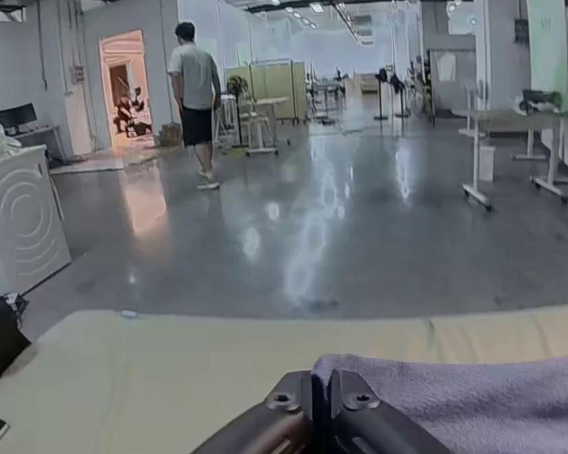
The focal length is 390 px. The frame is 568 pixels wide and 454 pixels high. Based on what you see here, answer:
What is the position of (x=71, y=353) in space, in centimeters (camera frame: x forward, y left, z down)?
(89.1, 55.9, 33.1)

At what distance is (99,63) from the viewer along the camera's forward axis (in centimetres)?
646.0

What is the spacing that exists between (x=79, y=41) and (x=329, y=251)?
6.774 meters

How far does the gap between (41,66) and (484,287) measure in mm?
7681

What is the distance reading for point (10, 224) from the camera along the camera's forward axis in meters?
1.994

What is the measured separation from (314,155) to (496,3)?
3.454 m

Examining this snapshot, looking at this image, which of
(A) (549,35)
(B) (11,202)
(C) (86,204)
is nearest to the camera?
(B) (11,202)

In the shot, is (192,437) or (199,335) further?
(199,335)

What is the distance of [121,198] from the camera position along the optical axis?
408.5 centimetres

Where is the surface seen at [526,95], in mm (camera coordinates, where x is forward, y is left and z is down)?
(2844, -2131, -1156)

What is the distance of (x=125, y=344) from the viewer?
3.022 feet

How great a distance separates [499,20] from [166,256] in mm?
5247

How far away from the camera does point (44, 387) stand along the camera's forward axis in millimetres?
767

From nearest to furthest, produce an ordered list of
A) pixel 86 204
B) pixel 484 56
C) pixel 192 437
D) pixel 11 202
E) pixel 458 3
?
pixel 192 437 < pixel 11 202 < pixel 86 204 < pixel 484 56 < pixel 458 3

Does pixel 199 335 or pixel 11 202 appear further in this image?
pixel 11 202

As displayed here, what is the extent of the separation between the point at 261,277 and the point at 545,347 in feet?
5.405

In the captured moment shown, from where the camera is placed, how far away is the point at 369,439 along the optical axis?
7.4 cm

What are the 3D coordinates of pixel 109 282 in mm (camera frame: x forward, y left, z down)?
(2274, 1098, 352)

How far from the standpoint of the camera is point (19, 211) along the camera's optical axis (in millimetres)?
2052

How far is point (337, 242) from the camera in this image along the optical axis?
8.241 ft

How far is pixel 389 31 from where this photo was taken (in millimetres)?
6039

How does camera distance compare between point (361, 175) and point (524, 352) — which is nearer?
point (524, 352)

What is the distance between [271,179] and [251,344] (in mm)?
3343
